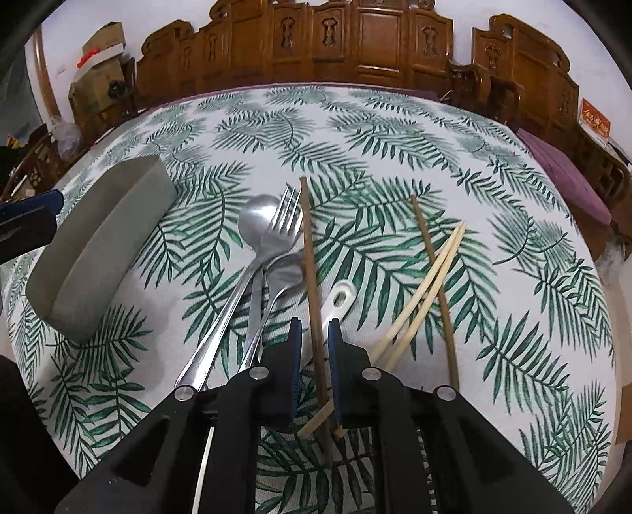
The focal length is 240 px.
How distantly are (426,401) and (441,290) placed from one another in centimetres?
10.7

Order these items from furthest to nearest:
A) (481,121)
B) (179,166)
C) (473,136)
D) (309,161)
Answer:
(481,121) → (473,136) → (179,166) → (309,161)

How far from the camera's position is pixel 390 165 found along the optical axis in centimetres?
25.2

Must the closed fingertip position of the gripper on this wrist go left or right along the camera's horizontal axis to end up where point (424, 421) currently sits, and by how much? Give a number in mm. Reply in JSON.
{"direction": "right", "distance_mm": 35}

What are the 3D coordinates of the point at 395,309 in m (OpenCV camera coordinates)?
(0.053, 0.028, 0.153)

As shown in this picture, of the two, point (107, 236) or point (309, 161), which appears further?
point (309, 161)

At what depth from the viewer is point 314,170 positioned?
249mm

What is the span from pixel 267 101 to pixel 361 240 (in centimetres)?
44.6

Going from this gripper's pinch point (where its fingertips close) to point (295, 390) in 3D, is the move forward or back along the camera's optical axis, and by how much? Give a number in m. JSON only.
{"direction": "back", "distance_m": 0.054}

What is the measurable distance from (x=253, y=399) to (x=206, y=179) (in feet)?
0.86

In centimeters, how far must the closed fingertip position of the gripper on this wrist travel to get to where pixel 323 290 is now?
4.2

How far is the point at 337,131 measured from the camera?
0.31m

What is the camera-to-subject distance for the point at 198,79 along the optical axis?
3.460 feet

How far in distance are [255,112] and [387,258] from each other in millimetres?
403

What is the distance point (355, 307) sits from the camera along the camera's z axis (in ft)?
0.51

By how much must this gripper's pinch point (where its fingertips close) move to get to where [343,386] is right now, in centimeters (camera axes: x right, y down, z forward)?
(0.9, 0.5, -5.3)

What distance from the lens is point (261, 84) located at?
1.02m

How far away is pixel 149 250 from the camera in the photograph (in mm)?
198

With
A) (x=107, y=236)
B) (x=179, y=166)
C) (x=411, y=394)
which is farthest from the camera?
(x=179, y=166)

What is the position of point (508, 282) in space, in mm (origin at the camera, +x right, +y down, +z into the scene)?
(162, 13, 156)

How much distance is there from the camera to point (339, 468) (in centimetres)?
9.8

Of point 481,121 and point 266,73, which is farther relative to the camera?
point 266,73

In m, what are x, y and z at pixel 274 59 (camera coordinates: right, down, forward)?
(-0.208, -1.082, 0.919)

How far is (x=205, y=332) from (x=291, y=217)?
4.42 inches

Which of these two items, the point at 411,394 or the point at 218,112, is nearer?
the point at 411,394

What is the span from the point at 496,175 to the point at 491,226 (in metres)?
0.12

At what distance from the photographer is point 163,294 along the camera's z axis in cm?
16.8
